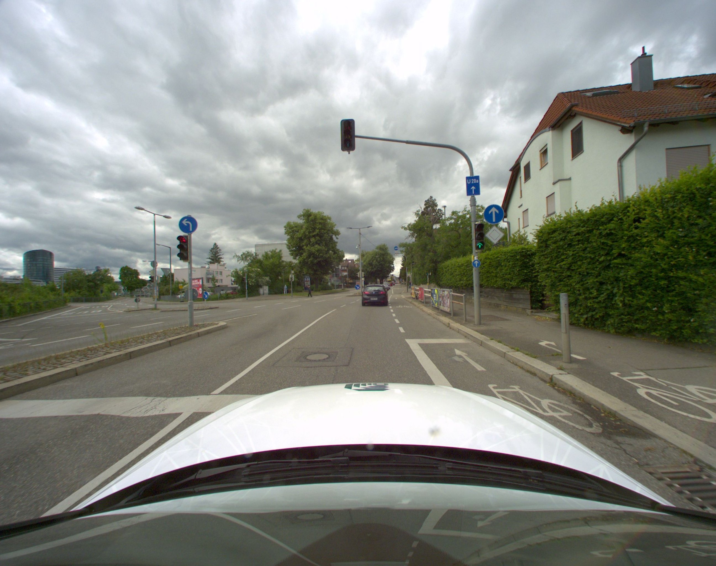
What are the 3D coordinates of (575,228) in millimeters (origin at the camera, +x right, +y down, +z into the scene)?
(5212, -1287, 6564)

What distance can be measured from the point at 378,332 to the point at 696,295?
6459mm

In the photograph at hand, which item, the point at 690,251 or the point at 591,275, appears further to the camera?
the point at 591,275

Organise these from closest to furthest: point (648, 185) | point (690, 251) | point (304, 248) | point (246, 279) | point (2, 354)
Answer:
point (690, 251)
point (648, 185)
point (2, 354)
point (246, 279)
point (304, 248)

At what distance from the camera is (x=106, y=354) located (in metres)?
5.65

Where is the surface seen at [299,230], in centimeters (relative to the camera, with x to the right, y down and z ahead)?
(-1123, -888, 4745)

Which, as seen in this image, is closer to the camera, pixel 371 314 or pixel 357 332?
pixel 357 332

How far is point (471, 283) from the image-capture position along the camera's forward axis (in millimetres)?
14980

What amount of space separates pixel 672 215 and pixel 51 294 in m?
60.3

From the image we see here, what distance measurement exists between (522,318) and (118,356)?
11.2 meters

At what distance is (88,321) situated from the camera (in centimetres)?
1579

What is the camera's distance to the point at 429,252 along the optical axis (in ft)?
75.6

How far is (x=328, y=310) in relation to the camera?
15.1 metres

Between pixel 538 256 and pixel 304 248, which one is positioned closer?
pixel 538 256

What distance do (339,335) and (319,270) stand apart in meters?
38.9

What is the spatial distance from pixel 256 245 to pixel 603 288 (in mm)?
70218

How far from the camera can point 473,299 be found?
1548 cm

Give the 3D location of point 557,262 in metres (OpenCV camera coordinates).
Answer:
(5.40, -0.52, 7.43)

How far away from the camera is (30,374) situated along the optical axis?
430 cm

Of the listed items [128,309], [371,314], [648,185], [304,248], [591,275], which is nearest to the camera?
[648,185]

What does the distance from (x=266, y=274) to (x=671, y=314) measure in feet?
146

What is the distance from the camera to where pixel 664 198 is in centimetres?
486

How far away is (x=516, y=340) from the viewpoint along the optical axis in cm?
620
